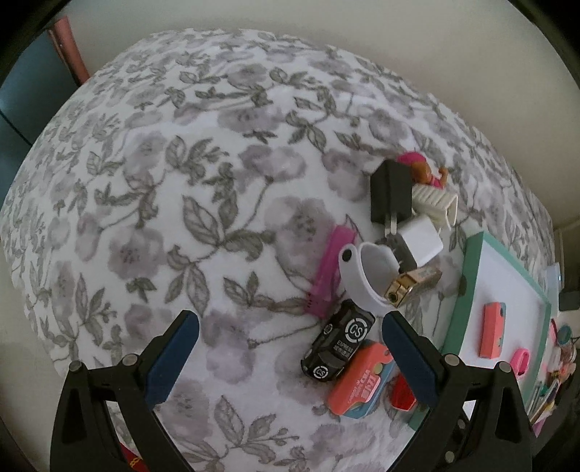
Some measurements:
Please estimate how far the point at (132, 126) lies from the spot located at (338, 341). [metres] Reply in plain English. Answer: Straight-line distance, the point at (132, 126) to the spot located at (338, 341): 0.349 m.
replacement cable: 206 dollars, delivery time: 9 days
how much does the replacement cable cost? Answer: 206 dollars
How far away from the viewer does the point at (203, 322) sit (metres)? Use a full sentence. Answer: The point at (203, 322) has a depth from the camera of 0.168 m.
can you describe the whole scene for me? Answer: a round table is covered with a white cloth printed with grey flowers. a pile of small items in black, white, pink, red and tan sits right of the middle, next to a white tray with a green rim. two black gripper fingers reach in from the bottom edge.
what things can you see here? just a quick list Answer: round table, floral tablecloth, pile of small objects, green-rimmed white tray, black gripper fingers
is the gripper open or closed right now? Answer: it's open, with a wide gap between the two black fingers.
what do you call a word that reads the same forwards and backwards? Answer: a palindrome
